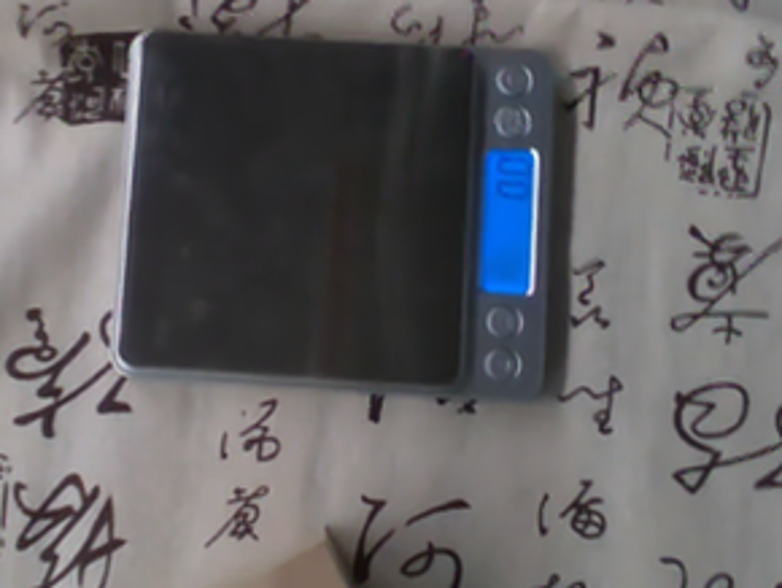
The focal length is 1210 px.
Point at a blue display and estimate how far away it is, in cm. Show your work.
Position in the image: (508, 163)
Opposite edges: (505, 292), (510, 149)
Apparent size = √((510 - 505)² + (292 - 149)²) = 143 px
Real size ≈ 4.2 cm
Depth = focal length × real size / apparent size = 1210 × 4.2 / 143 = 35.5 cm
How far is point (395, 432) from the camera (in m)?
0.356
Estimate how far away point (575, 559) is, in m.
0.351
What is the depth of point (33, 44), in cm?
35.9
